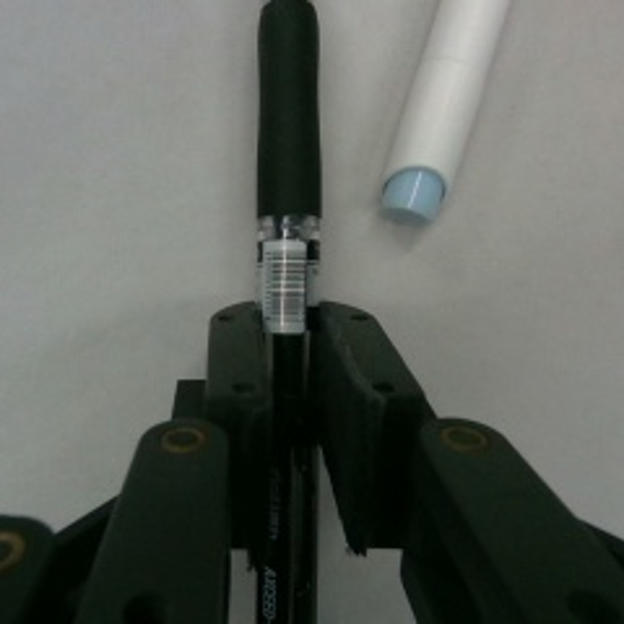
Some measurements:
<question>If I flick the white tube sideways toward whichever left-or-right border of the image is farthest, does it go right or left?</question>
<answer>Left.</answer>
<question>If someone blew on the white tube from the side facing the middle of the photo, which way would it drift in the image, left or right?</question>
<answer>Right.</answer>
